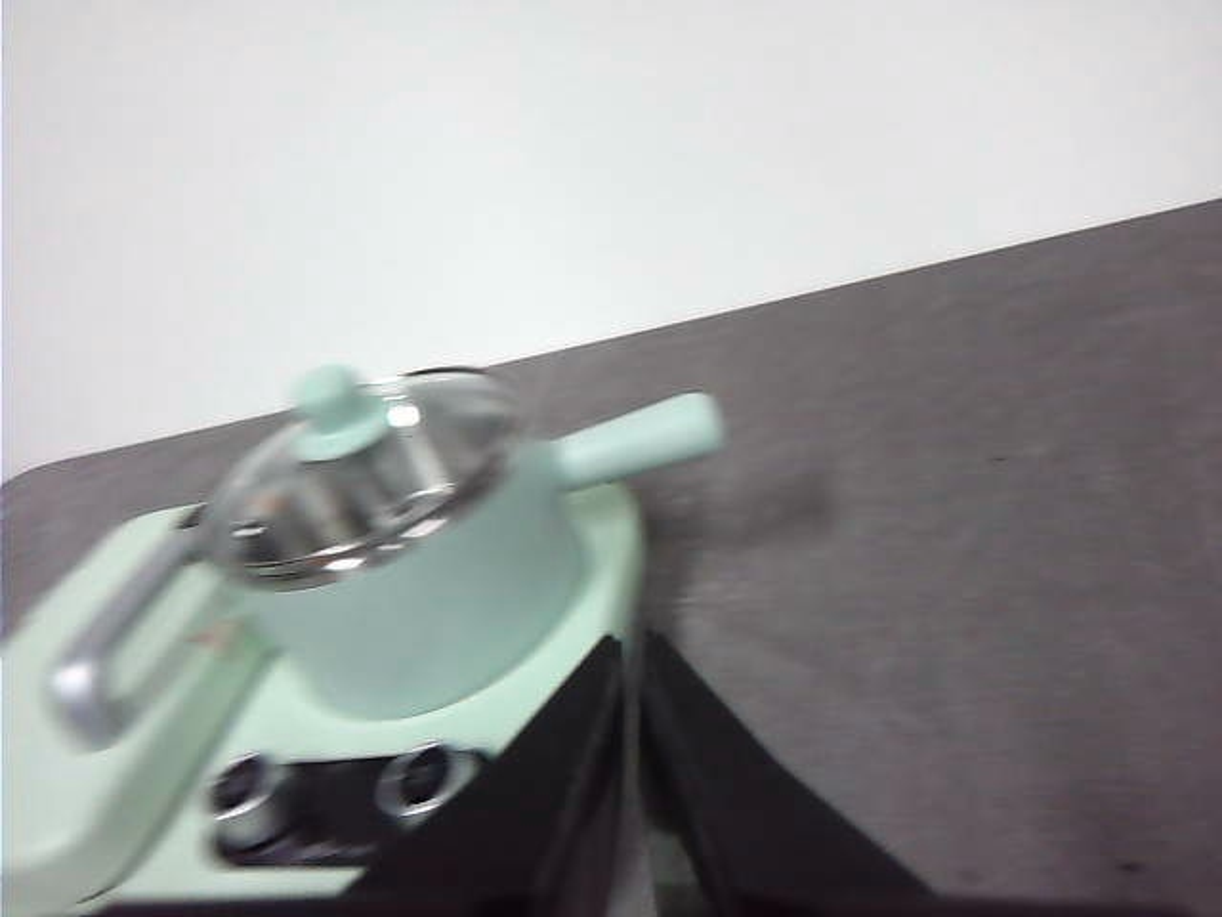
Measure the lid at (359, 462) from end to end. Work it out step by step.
Physical size ≈ 15.1 cm
Endpoints: (228, 570), (473, 369)
Apparent size = √((473 − 228)² + (570 − 369)²) = 317 px
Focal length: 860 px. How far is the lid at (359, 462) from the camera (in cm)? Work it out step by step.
Distance from the camera = focal length × physical size / apparent size = 860 × 15.1 / 317 = 41.0 cm
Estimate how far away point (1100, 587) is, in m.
0.396
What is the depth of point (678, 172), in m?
0.717
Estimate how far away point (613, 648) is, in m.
0.117
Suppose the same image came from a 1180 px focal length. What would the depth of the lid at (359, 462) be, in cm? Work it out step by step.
Distance from the camera = focal length × physical size / apparent size = 1180 × 15.1 / 317 = 56.2 cm
